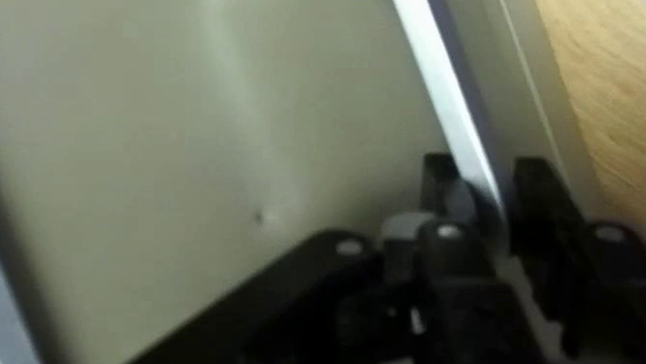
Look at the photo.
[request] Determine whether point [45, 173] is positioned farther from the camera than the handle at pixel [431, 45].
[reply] No.
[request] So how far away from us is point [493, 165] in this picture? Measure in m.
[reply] 0.163 m.
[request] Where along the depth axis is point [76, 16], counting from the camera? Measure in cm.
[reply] 15.4 cm.
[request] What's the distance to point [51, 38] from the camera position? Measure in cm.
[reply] 14.9 cm.
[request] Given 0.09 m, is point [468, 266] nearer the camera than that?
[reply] No.
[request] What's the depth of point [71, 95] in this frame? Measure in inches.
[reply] 5.8 in.
